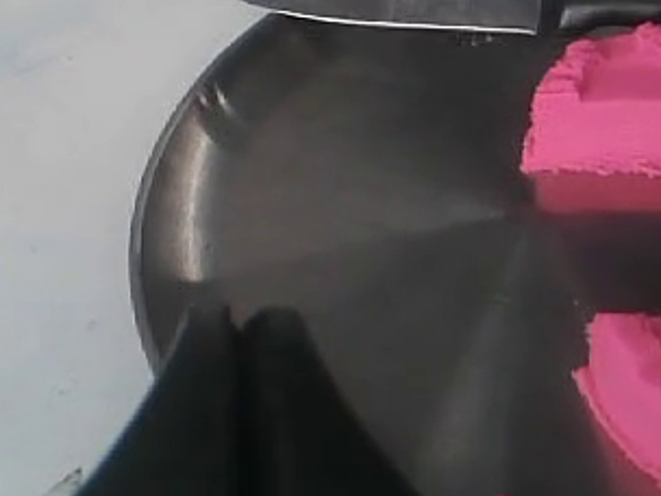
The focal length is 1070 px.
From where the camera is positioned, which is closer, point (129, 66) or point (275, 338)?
point (275, 338)

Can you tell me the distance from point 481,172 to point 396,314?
2.45 inches

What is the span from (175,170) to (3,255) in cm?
6.8

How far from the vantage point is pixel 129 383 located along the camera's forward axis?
1.082ft

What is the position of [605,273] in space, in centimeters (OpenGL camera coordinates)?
(8.0, -0.6, -32.8)

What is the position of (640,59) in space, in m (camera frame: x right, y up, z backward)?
(0.092, 0.056, -0.325)

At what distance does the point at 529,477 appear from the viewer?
11.46 inches

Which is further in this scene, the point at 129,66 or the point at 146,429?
the point at 129,66

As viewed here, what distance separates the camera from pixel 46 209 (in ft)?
1.249

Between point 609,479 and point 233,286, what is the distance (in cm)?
12.4

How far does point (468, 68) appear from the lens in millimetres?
395

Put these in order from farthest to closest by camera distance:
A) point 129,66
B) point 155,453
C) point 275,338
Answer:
point 129,66 → point 275,338 → point 155,453

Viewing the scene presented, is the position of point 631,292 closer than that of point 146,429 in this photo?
No

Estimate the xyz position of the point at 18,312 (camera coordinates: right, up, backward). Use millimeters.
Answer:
(-103, -22, -353)

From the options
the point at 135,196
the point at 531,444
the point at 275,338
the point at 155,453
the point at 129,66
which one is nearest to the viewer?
the point at 155,453

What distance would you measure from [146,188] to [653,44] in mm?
166

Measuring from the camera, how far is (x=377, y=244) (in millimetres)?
349

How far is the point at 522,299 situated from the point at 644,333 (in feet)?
0.174

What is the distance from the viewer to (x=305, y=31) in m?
0.407

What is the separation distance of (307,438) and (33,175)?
0.324 m

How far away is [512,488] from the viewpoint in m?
0.290

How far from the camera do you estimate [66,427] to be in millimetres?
324

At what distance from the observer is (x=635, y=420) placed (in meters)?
0.277
